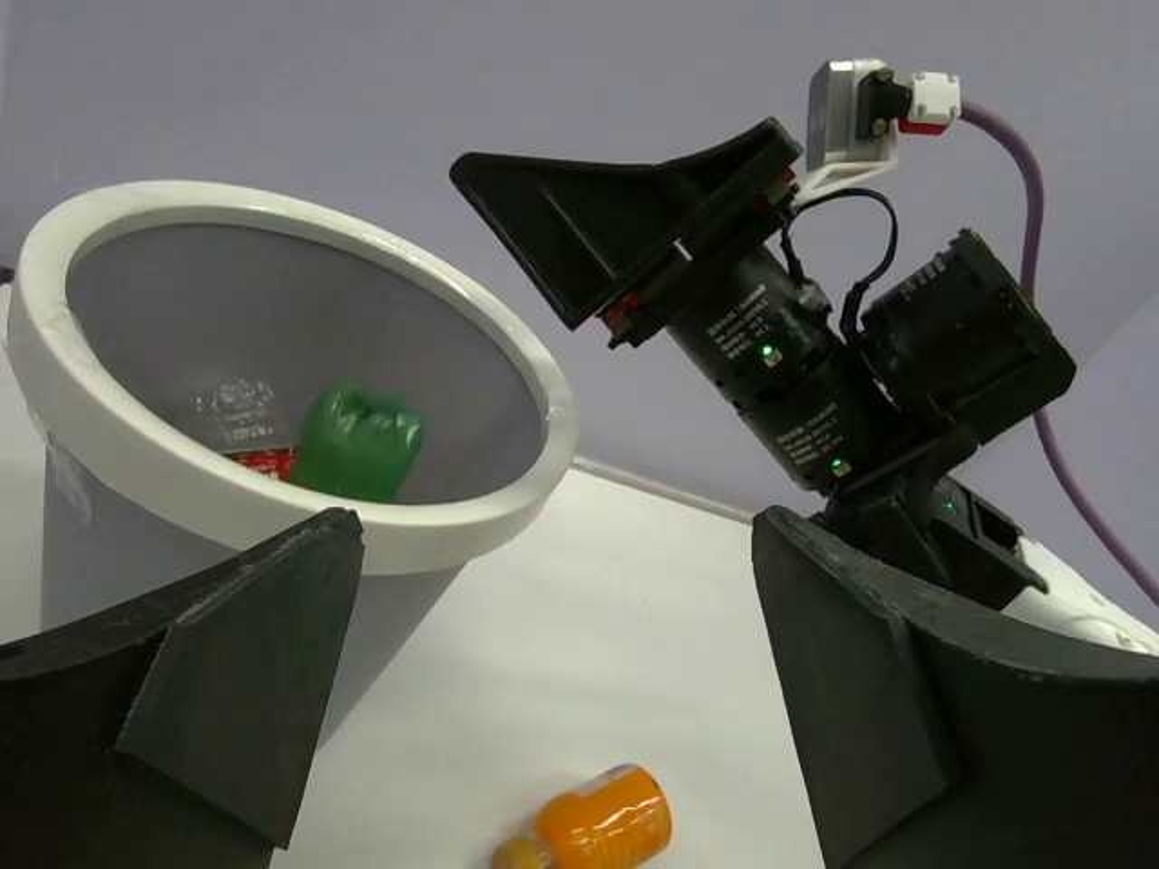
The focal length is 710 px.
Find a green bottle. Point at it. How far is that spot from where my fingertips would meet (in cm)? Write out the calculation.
Where the fingertips would meet: pixel (556, 521), depth ≈ 14.9 cm
Green bottle: pixel (357, 440), depth ≈ 34.2 cm
Ahead = object depth - fingertip depth = 34.2 - 14.9 = 19.3 cm
Right of the fingertips ≈ -10.4 cm
Down from the fingertips ≈ -1.8 cm
Total distance = sqrt(ahead^2 + right^2 + down^2) = sqrt(19.3^2 + (-10.4)^2 + (-1.8)^2) = 22.0 cm
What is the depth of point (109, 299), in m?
0.332
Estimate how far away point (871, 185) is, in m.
0.730
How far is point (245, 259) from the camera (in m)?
0.396
